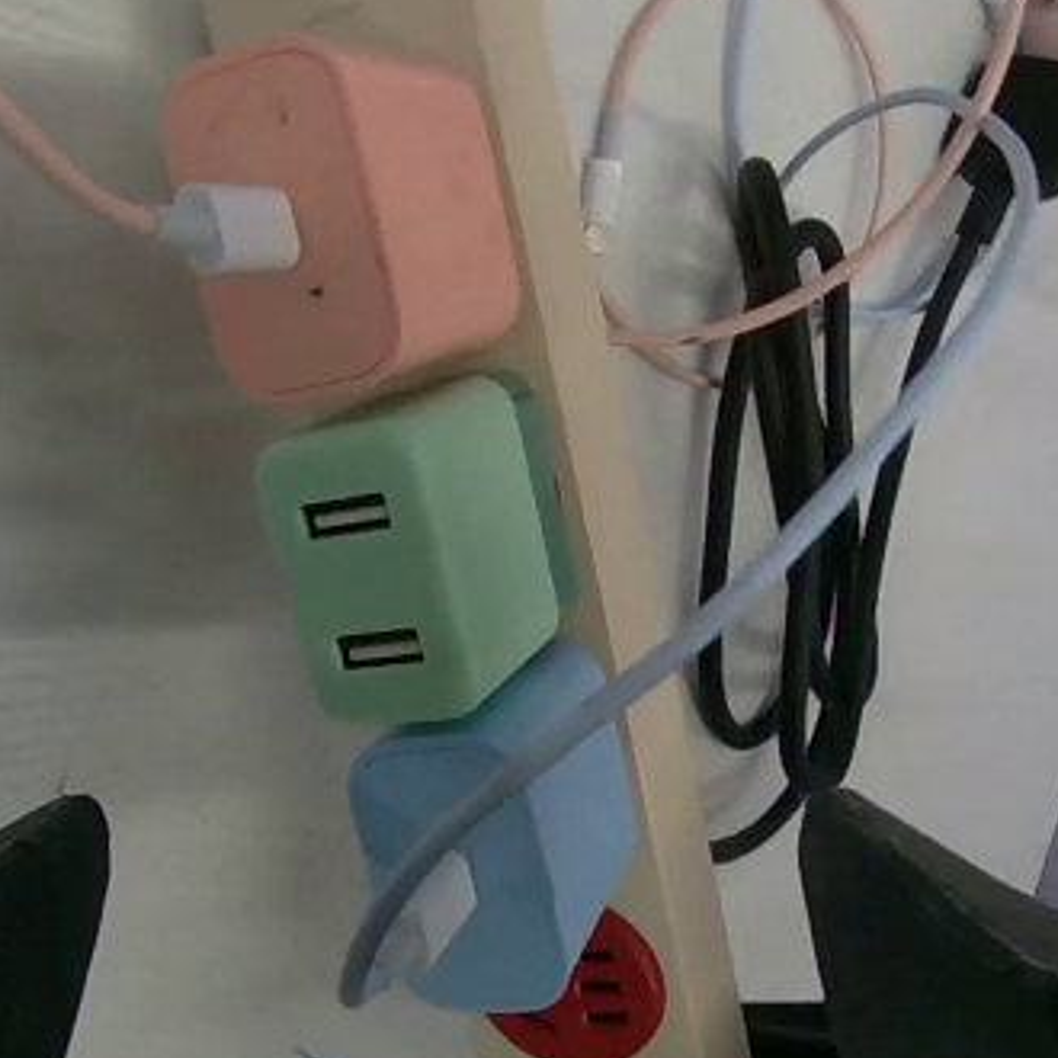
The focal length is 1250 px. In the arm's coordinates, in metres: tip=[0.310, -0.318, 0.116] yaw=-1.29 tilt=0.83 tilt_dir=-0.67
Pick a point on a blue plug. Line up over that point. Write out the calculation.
Blue plug: pixel (488, 851)
Spot straight below the gripper: (331, 732)
Gap right in the image ≈ 0.012 m
Gap up in the image ≈ -0.016 m
Image right, in the arm's axes = (cos(yaw), sin(yaw)) = (cos(-1.29), sin(-1.29)) = (0.277, -0.961)
Image up, in the arm's axes = (-sin(yaw), cos(yaw)) = (0.961, 0.277)
Move = gap right · image right + gap up · image up = 0.012 · (0.277, -0.961) + (-0.016) · (0.961, 0.277) = (-0.012, -0.016) m
Target = tip + move = (0.310, -0.318) + (-0.012, -0.016) = (0.298, -0.334) m
Distance to move = √((-0.012)² + (-0.016)²) = 0.02000 m
Lined up already (within 0.02 m)? 0.02000 ≥ 0.02, so no
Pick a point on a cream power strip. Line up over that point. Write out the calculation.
Cream power strip: pixel (591, 434)
Spot straight below the gripper: (331, 732)
Gap right in the image ≈ 0.053 m
Gap up in the image ≈ 0.029 m
Image right, in the arm's axes = (cos(yaw), sin(yaw)) = (cos(-1.29), sin(-1.29)) = (0.277, -0.961)
Image up, in the arm's axes = (-sin(yaw), cos(yaw)) = (0.961, 0.277)
Move = gap right · image right + gap up · image up = 0.053 · (0.277, -0.961) + 0.029 · (0.961, 0.277) = (0.043, -0.043) m
Target = tip + move = (0.310, -0.318) + (0.043, -0.043) = (0.353, -0.361) m
Distance to move = √(0.043² + (-0.043)²) = 0.061 m
Lined up already (within 0.02 m)? 0.061 ≥ 0.02, so no
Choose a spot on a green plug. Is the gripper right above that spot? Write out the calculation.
Green plug: pixel (415, 546)
Spot straight below the gripper: (331, 732)
Gap right in the image ≈ 0.007 m
Gap up in the image ≈ 0.027 m
Image right, in the arm's axes = (cos(yaw), sin(yaw)) = (cos(-1.29), sin(-1.29)) = (0.277, -0.961)
Image up, in the arm's axes = (-sin(yaw), cos(yaw)) = (0.961, 0.277)
Move = gap right · image right + gap up · image up = 0.007 · (0.277, -0.961) + 0.027 · (0.961, 0.277) = (0.028, 0.001) m
Target = tip + move = (0.310, -0.318) + (0.028, 0.001) = (0.338, -0.317) m
Distance to move = √(0.028² + 0.001²) = 0.028 m
Lined up (within 0.02 m)? 0.028 ≥ 0.02, so no
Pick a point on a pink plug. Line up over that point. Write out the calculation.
Pink plug: pixel (338, 216)
Spot straight below the gripper: (331, 732)
Gap right in the image ≈ 0.006 m
Gap up in the image ≈ 0.065 m
Image right, in the arm's axes = (cos(yaw), sin(yaw)) = (cos(-1.29), sin(-1.29)) = (0.277, -0.961)
Image up, in the arm's axes = (-sin(yaw), cos(yaw)) = (0.961, 0.277)
Move = gap right · image right + gap up · image up = 0.006 · (0.277, -0.961) + 0.065 · (0.961, 0.277) = (0.064, 0.012) m
Target = tip + move = (0.310, -0.318) + (0.064, 0.012) = (0.374, -0.306) m
Distance to move = √(0.064² + 0.012²) = 0.065 m
Lined up already (within 0.02 m)? 0.065 ≥ 0.02, so no
